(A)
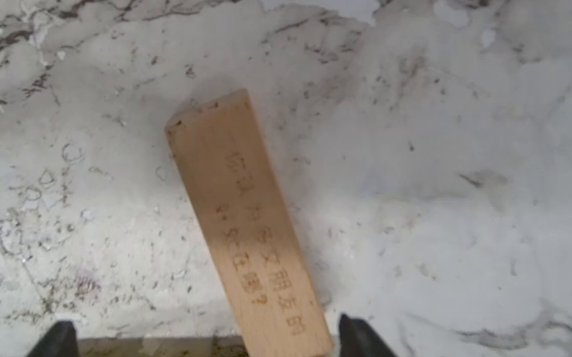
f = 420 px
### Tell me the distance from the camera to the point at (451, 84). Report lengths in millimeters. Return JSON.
{"result_mm": 130}

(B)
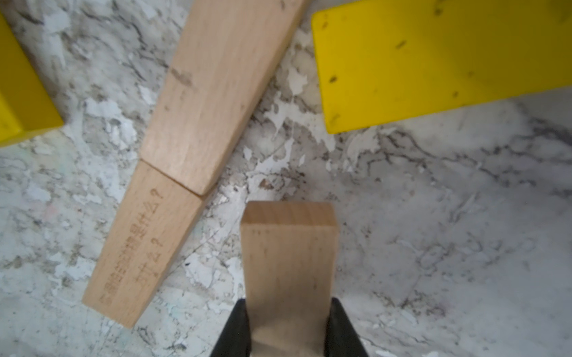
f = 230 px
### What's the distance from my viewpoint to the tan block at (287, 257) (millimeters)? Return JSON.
{"result_mm": 71}

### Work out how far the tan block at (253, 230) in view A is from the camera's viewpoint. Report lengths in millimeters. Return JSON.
{"result_mm": 122}

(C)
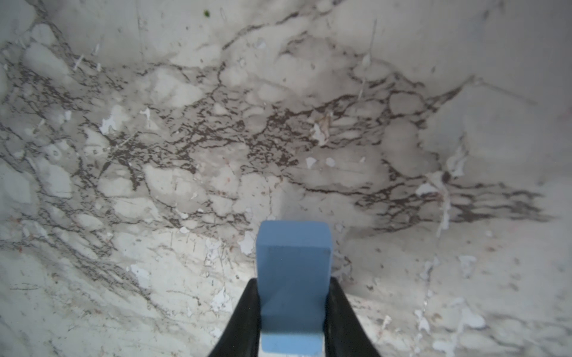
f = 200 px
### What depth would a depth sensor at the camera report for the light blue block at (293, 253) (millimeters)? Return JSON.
{"result_mm": 76}

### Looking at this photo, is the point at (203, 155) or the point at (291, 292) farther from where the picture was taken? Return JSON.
{"result": "point at (203, 155)"}

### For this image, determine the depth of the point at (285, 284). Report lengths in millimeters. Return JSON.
{"result_mm": 80}

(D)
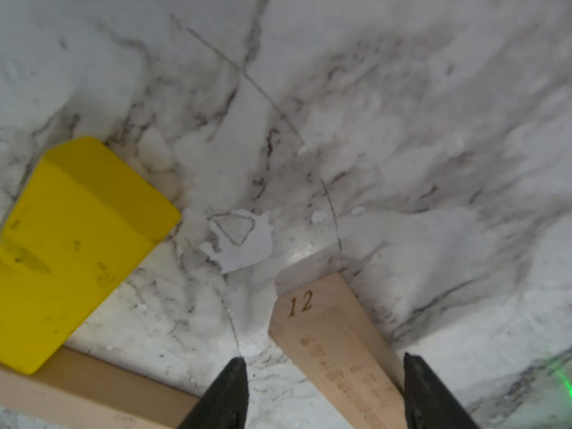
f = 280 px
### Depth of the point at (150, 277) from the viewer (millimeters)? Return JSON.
{"result_mm": 102}

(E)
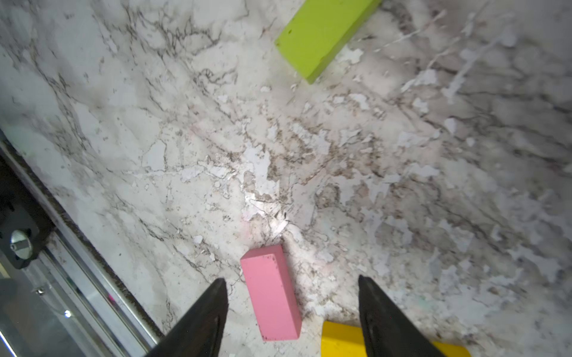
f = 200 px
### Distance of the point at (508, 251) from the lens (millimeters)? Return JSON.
{"result_mm": 118}

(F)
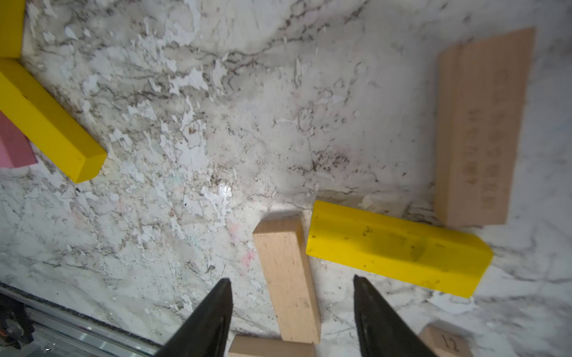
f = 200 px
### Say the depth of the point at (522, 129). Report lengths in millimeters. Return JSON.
{"result_mm": 93}

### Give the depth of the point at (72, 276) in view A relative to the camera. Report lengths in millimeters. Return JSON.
{"result_mm": 136}

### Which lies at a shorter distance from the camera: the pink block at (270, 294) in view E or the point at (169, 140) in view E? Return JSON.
{"result": "pink block at (270, 294) in view E"}

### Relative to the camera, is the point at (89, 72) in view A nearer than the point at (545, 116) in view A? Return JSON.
{"result": true}

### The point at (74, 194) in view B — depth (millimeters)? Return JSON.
{"result_mm": 97}

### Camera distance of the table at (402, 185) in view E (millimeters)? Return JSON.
{"result_mm": 127}

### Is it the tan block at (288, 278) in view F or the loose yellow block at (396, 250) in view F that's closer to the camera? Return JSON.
{"result": "loose yellow block"}

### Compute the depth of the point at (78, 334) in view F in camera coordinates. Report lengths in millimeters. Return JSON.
{"result_mm": 258}

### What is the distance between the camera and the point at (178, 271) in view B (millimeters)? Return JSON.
{"result_mm": 107}

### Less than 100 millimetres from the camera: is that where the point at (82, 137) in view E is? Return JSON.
{"result": false}

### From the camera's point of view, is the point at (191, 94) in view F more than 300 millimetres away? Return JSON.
{"result": false}

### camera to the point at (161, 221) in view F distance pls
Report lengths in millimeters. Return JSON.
{"result_mm": 164}

